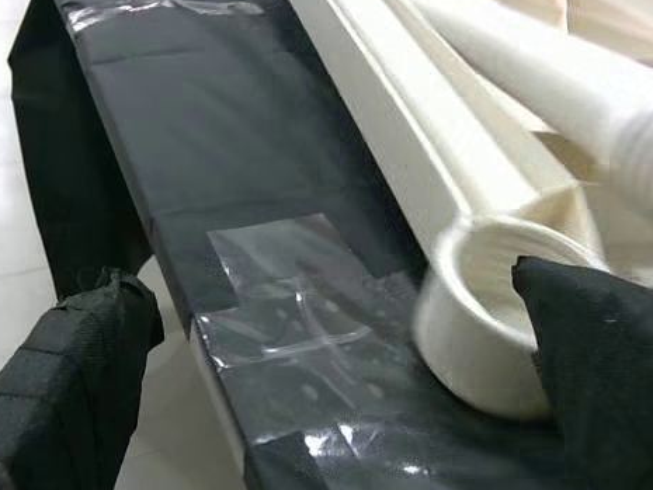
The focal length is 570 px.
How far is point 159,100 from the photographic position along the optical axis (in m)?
0.36

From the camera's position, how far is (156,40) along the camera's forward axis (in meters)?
0.45

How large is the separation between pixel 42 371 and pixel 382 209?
0.733 feet

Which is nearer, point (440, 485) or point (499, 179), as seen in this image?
point (440, 485)

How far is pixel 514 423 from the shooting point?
183mm

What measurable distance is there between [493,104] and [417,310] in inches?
3.71

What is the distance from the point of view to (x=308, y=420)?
0.17 metres

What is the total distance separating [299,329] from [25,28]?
66.2 cm

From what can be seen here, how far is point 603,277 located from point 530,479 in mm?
103

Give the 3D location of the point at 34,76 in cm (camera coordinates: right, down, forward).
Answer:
(-36.7, -21.2, 69.4)

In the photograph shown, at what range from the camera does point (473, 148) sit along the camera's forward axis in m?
0.22

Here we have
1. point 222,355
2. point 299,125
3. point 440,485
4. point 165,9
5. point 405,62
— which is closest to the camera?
point 440,485

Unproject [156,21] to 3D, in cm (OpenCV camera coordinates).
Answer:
(-14.9, -19.6, 48.8)

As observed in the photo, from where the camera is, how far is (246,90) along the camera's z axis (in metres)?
0.39

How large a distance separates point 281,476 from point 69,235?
75.7cm

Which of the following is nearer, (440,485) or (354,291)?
(440,485)

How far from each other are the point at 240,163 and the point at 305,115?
3.12 inches

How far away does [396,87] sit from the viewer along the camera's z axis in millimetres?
265

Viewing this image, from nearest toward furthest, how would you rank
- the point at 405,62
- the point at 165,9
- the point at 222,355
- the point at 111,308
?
the point at 111,308 → the point at 222,355 → the point at 405,62 → the point at 165,9

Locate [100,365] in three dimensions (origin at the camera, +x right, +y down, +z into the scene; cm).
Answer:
(-3.1, 1.7, 7.8)

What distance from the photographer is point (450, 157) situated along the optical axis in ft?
0.71

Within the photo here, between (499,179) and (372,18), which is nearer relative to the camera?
(499,179)

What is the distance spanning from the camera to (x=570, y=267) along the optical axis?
0.313ft
